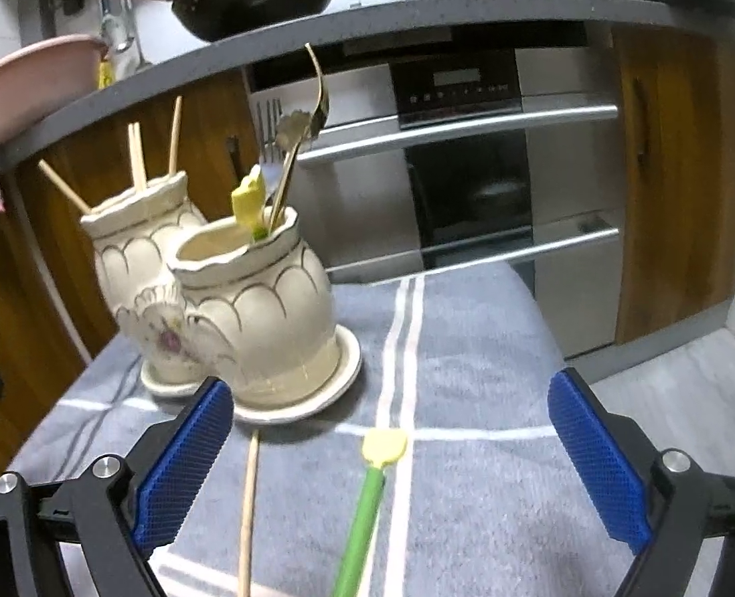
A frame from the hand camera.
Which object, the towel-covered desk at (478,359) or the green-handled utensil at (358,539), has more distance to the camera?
the towel-covered desk
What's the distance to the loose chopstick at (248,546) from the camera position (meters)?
0.176 m
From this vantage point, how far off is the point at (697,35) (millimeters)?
469 mm
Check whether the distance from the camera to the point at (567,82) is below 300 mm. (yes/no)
no
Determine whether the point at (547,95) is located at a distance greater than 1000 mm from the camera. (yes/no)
no
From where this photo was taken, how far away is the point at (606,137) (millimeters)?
568 mm
